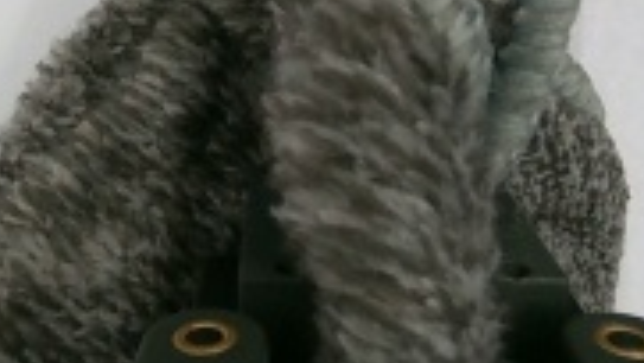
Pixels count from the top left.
As far as I can tell, point (642, 55) is 180 mm from the camera.
As the crow flies, point (435, 354) to point (222, 307) is 26 mm.
The camera depth at point (567, 197) is 115 mm.
